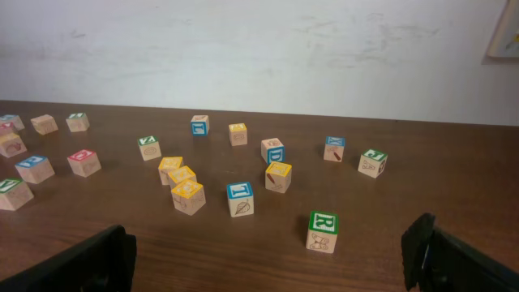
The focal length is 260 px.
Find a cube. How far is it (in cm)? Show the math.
Location: (240, 195)
Endpoints: (238, 182), (243, 215)
Size in the image = √((243 - 238)² + (215 - 182)²) = 33 px
Actual size ≈ 4.3 cm
Distance = focal length · actual size / size in the image = 260 · 4.3 / 33 = 33.9 cm
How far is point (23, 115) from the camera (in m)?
0.65
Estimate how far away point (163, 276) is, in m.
0.27
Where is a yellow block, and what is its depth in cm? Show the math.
Location: (278, 169)
Endpoints: (269, 167), (289, 171)
Size in the image = √((289 - 269)² + (171 - 167)²) = 20 px
Actual size ≈ 3.0 cm
Distance = focal length · actual size / size in the image = 260 · 3.0 / 20 = 39.0 cm
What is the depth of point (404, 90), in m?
0.58
